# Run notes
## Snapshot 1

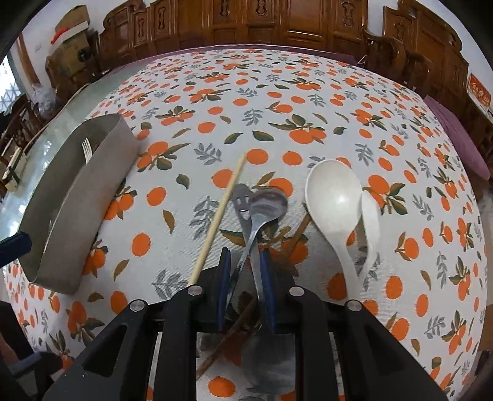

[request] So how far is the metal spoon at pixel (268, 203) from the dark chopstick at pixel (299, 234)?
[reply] 3.4 cm
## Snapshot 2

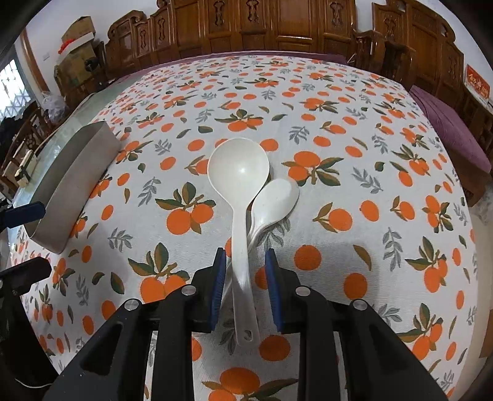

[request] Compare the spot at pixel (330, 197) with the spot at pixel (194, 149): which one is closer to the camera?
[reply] the spot at pixel (330, 197)
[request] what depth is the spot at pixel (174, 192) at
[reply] 18.3 cm
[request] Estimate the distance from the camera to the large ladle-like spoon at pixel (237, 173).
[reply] 16.8 cm
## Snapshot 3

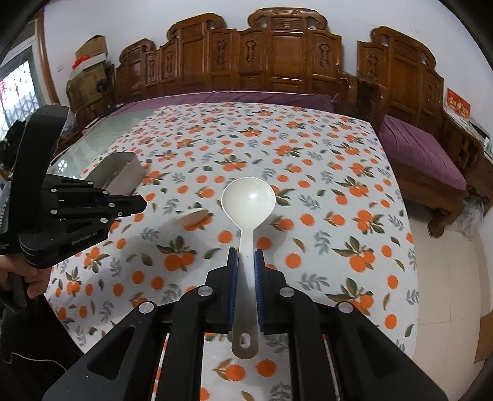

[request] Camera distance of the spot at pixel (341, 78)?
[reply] 67.9 cm
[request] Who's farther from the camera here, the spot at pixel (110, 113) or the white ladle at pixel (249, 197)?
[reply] the spot at pixel (110, 113)
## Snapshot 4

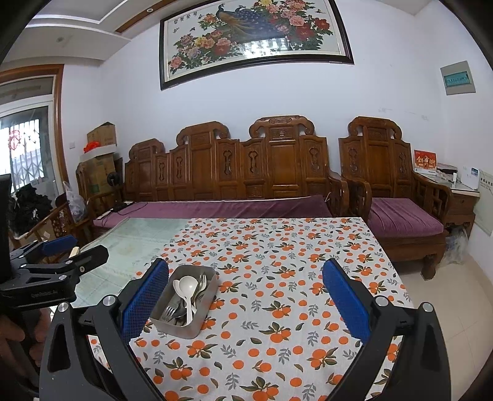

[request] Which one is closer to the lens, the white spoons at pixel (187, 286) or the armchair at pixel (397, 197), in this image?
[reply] the white spoons
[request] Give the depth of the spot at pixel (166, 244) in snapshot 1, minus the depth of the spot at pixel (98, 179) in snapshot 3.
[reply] -20.8 cm
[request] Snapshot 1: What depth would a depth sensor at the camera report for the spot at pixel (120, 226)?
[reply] 15.5 cm
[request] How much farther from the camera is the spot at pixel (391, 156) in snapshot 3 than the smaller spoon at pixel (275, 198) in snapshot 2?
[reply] 41.7 cm
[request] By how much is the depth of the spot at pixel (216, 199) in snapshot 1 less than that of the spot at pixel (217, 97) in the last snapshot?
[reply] 129.7 cm
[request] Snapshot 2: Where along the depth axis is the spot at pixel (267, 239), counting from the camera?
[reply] 14.6 cm
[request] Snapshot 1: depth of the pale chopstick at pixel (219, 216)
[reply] 15.4 cm
